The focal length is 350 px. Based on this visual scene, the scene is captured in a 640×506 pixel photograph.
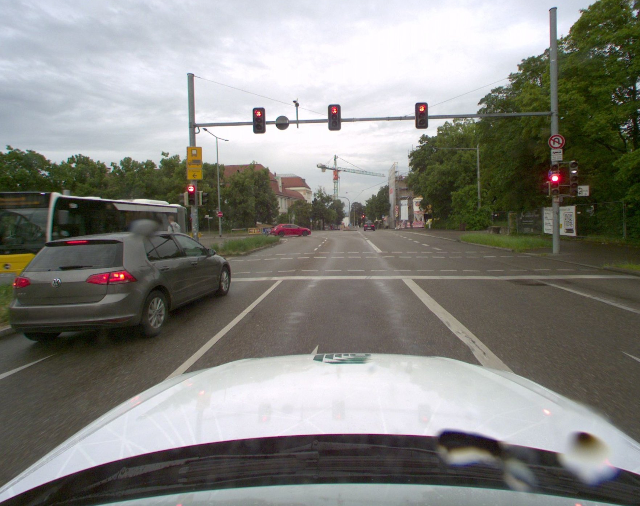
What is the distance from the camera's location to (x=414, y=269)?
1045 centimetres

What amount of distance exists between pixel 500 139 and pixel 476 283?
20.2m

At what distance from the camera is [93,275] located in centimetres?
444

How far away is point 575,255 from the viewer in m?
13.0

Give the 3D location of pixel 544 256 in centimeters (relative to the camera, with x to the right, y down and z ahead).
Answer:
(894, 11, 1362)

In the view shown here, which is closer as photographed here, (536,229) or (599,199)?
(599,199)

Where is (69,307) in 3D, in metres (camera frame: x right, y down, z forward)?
(-2.89, 0.61, 4.31)

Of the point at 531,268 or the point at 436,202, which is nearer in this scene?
the point at 531,268

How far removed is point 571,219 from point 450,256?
1102cm

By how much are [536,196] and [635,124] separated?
25.0ft

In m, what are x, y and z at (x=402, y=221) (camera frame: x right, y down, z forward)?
(18.22, -6.78, 75.53)

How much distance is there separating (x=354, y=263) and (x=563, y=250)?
9.80 m

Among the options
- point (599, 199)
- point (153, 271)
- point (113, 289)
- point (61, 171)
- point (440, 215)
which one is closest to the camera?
point (113, 289)

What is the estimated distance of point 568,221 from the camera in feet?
66.1

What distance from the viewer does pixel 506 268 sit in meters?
10.4

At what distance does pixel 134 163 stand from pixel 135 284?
203 feet

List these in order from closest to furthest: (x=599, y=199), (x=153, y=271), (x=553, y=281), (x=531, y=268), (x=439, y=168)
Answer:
(x=153, y=271) < (x=553, y=281) < (x=531, y=268) < (x=599, y=199) < (x=439, y=168)

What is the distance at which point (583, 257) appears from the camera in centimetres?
1251

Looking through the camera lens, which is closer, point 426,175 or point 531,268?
point 531,268

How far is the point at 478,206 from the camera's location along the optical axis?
38497 mm

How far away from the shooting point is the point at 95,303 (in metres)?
4.40

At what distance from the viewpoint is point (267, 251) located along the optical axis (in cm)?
1949

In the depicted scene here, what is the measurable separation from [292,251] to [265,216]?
54267 millimetres
